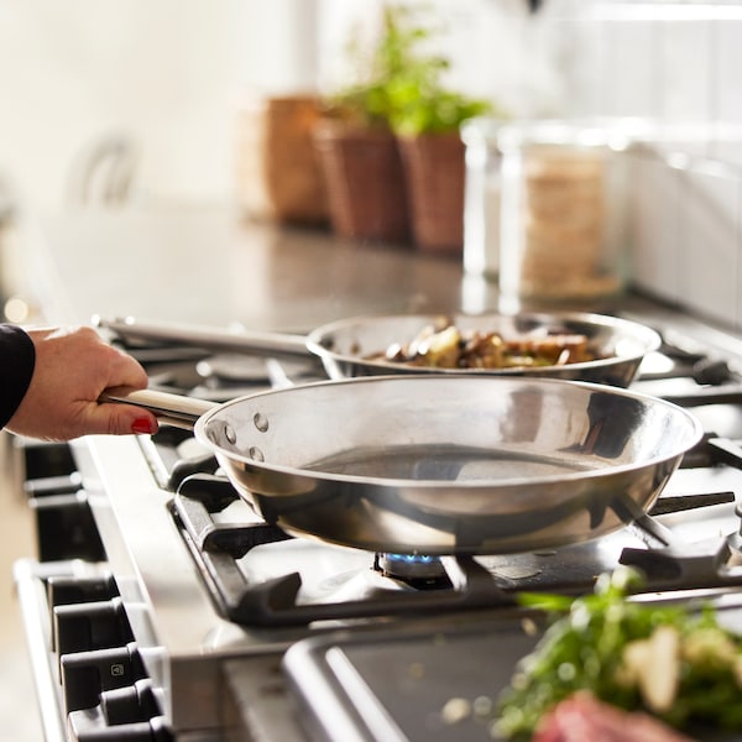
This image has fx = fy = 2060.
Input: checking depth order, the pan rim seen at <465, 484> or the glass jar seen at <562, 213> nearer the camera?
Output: pan rim
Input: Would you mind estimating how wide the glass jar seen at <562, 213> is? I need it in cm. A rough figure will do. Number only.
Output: 12
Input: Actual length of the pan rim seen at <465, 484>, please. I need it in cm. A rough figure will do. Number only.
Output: 28
